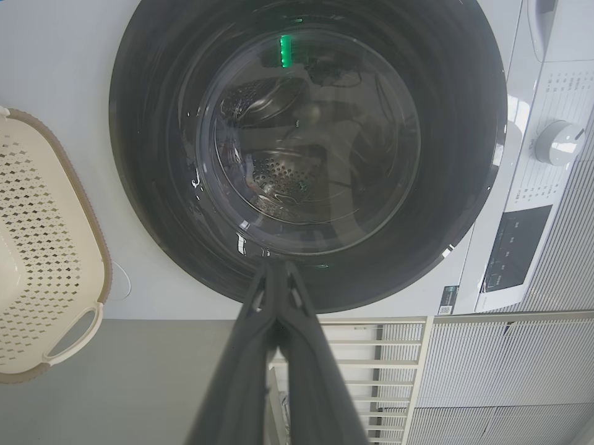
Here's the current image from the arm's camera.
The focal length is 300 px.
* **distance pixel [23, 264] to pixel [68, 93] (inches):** 11
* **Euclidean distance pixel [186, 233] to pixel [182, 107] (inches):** 7
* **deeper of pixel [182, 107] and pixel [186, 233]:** pixel [186, 233]
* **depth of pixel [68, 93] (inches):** 14
